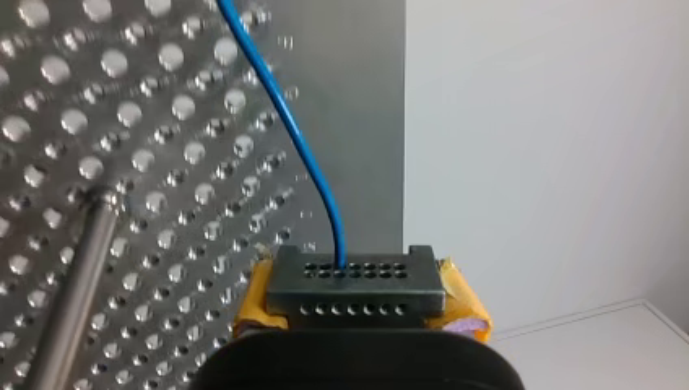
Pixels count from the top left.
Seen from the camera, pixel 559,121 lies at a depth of 102 cm.
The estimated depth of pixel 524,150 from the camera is 103 cm.
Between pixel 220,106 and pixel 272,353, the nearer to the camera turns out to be pixel 272,353.
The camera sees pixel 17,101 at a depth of 18 cm.
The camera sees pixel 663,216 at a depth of 127 cm.
